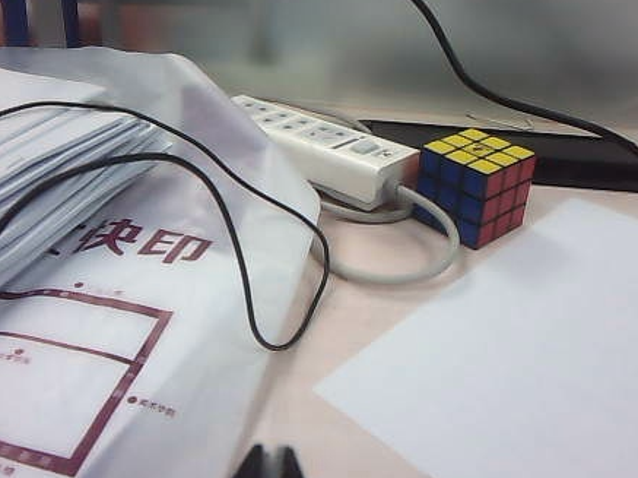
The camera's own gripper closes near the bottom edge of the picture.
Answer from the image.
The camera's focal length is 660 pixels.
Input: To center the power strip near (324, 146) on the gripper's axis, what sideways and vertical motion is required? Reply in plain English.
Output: The gripper should go 0.1 inches to the left and 5.0 inches down.
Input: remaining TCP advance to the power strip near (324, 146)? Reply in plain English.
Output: Something like 14.8 inches.
